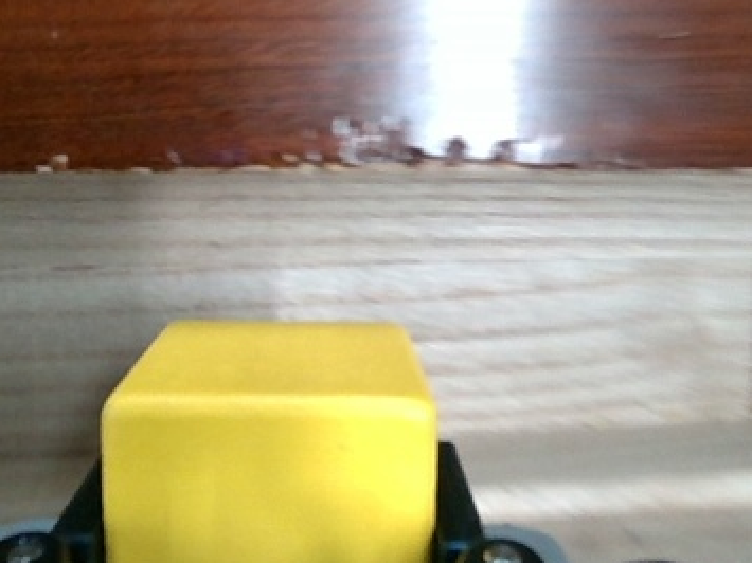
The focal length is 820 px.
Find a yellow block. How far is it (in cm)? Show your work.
Pixel: (270, 494)
Endpoints: (102, 506), (435, 506)
Apparent size = 435 - 102 = 333 px
True size ≈ 5.0 cm
Depth = focal length × true size / apparent size = 820 × 5.0 / 333 = 12.3 cm
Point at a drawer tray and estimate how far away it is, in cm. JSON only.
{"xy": [295, 291], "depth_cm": 24.7}
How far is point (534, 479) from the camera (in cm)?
22.6
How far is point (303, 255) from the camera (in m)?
0.247
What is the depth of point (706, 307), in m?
0.263
